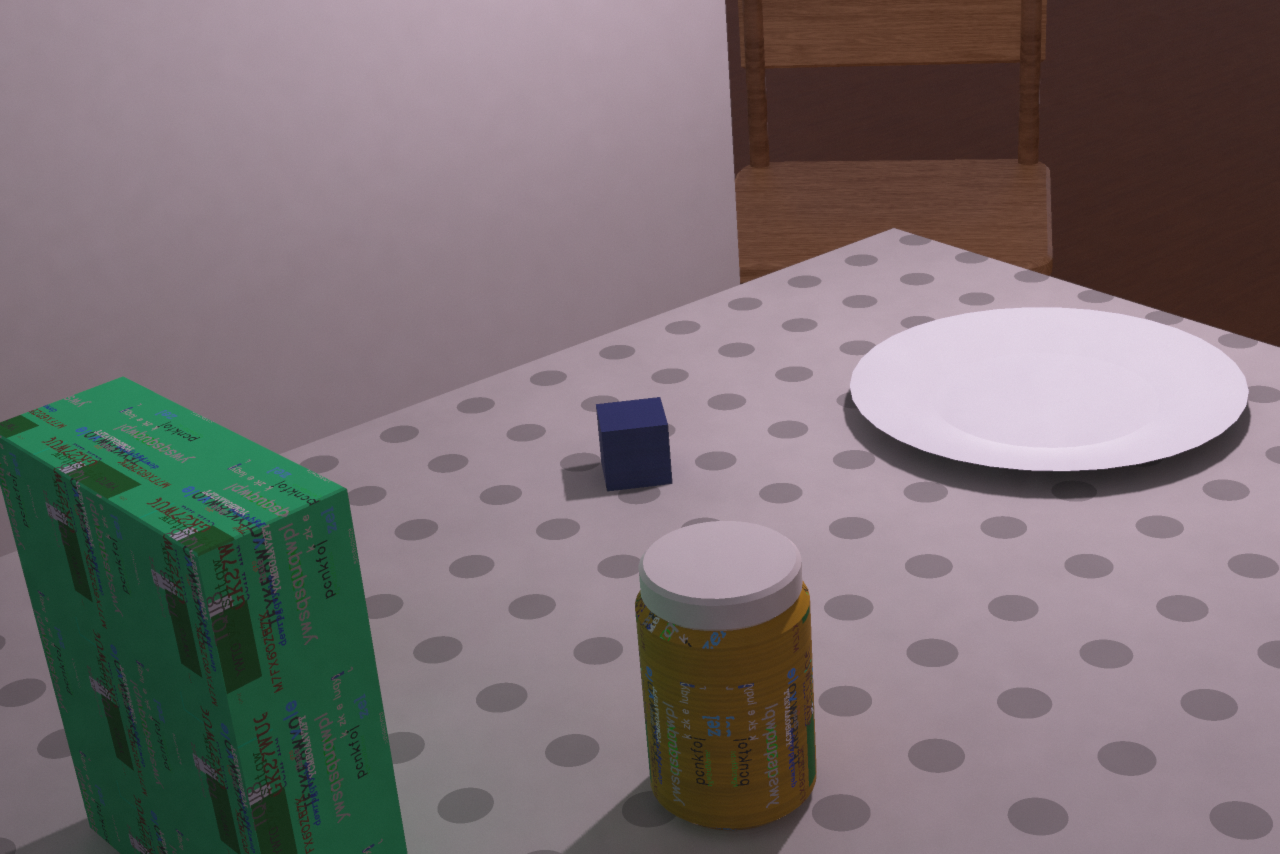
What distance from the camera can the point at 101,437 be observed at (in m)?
0.675

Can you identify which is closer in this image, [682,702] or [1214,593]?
[682,702]

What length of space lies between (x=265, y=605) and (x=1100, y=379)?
64.9 cm

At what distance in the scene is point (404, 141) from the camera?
4.360 ft

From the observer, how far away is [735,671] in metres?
0.703

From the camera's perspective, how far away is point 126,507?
621mm

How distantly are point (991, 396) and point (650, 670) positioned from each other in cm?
44.1

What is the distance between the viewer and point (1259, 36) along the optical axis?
4741 millimetres

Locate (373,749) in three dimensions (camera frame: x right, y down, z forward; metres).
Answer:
(-0.100, 0.121, 0.666)

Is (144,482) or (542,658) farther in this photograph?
(542,658)

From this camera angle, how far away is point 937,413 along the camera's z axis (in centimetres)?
107.6

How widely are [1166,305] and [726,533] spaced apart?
8.519 feet

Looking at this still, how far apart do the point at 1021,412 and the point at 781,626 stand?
412 mm

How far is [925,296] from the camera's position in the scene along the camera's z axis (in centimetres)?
125.5

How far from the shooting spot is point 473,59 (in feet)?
4.410

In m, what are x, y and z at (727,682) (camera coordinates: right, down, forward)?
(0.035, 0.102, 0.705)

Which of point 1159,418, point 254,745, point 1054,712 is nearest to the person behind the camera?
point 254,745

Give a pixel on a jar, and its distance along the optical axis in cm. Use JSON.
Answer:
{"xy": [727, 674], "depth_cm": 70.3}
